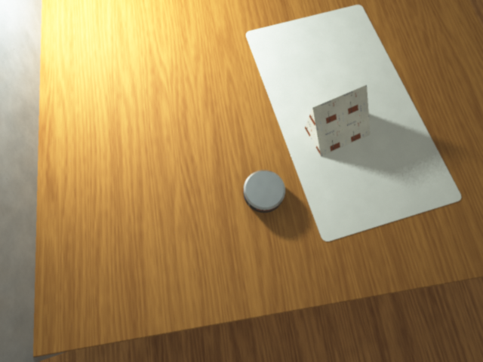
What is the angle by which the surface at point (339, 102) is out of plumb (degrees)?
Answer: 40 deg
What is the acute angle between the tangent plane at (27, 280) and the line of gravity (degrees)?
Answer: 0 deg
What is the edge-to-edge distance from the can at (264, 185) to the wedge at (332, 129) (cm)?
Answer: 11.0 centimeters
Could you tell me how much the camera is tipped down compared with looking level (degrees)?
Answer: 72 deg
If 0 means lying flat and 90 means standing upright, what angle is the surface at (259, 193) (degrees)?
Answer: 0 deg
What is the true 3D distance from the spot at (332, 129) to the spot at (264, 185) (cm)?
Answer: 19.2 centimeters
